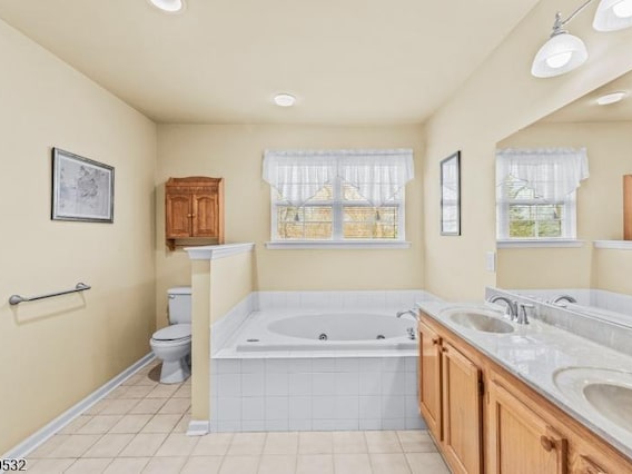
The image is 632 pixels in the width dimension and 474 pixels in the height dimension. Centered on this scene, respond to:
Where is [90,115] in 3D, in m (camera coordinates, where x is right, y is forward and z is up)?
(-1.74, 2.62, 0.94)

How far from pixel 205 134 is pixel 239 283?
5.47 feet

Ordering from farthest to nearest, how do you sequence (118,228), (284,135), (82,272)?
(284,135)
(118,228)
(82,272)

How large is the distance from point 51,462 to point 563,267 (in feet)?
9.71

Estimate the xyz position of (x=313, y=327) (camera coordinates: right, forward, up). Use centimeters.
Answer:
(-2, 327, -88)

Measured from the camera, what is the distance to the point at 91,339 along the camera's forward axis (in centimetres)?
261

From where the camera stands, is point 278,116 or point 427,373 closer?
point 427,373

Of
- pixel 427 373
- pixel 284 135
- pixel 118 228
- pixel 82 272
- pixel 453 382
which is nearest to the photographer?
pixel 453 382

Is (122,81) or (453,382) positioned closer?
(453,382)

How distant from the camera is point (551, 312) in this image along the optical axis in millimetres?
1655

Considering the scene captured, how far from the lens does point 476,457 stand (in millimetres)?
1370

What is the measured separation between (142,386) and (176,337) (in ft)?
1.70

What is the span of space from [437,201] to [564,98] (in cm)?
160

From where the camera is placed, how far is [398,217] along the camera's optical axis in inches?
141

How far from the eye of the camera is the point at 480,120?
2334mm

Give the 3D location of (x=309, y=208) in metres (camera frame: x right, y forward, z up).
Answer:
(-0.06, 3.59, 0.30)

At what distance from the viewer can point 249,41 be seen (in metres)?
2.07

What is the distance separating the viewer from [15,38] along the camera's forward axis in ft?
6.53

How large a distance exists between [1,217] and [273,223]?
210 centimetres

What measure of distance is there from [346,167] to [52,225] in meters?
2.50

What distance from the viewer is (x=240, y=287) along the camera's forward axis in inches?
119

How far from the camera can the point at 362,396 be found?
2.21m

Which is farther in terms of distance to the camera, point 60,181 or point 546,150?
point 60,181
